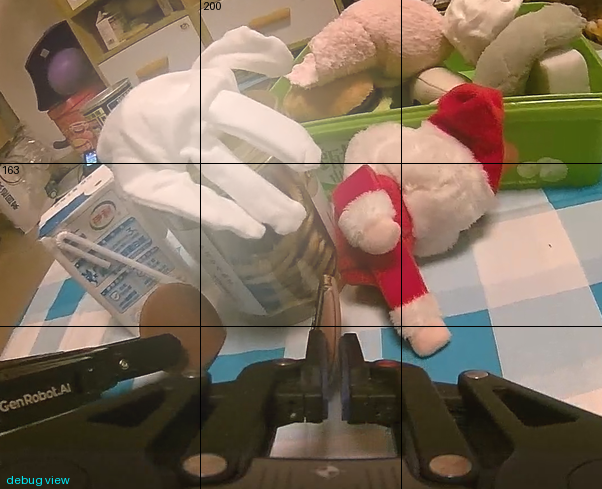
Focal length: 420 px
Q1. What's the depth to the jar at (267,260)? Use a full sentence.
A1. The camera is separated from the jar at (267,260) by 199 millimeters.

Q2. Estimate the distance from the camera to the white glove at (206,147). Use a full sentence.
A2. Seen from the camera, the white glove at (206,147) lies at a depth of 148 millimeters.

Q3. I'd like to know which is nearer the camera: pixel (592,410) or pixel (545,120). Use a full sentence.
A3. Measured from the camera, the closer of pixel (592,410) and pixel (545,120) is pixel (592,410).

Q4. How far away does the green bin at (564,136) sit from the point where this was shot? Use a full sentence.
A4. From the lens, the green bin at (564,136) is about 193 millimeters away.

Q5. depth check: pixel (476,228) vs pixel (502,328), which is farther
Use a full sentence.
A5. Measured from the camera, the farther of pixel (476,228) and pixel (502,328) is pixel (476,228).

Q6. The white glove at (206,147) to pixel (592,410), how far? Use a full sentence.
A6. In the real scene, the white glove at (206,147) and pixel (592,410) are separated by 186 millimeters, point to point.

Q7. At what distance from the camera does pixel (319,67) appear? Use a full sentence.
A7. Relative to the camera, pixel (319,67) sits at a depth of 245 millimeters.

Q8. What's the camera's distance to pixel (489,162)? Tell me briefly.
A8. Pixel (489,162) is at a depth of 189 millimeters.

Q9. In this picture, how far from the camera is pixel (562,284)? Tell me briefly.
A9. The camera is separated from pixel (562,284) by 178 millimeters.

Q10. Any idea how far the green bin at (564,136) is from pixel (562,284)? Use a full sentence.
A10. As the crow flies, the green bin at (564,136) to pixel (562,284) is 84 millimeters.

